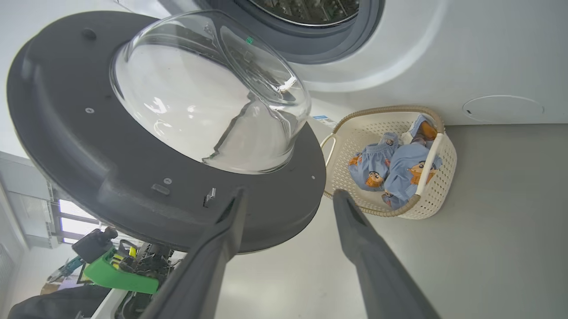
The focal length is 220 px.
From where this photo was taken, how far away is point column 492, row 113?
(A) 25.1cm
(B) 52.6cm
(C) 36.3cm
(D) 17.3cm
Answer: (C) 36.3cm
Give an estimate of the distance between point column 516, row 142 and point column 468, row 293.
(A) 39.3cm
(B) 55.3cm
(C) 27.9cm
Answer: (C) 27.9cm
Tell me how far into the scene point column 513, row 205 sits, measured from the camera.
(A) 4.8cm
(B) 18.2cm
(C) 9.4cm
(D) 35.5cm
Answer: (D) 35.5cm
